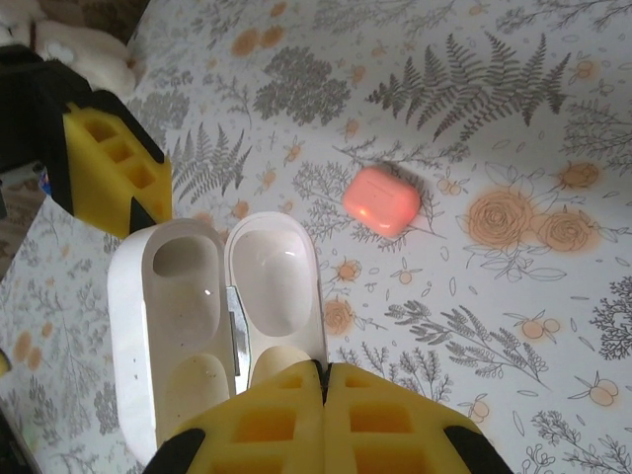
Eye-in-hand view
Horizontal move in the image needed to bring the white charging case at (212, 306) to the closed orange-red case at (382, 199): right.
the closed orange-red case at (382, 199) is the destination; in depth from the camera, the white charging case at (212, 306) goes farther
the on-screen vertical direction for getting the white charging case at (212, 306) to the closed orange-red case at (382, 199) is up
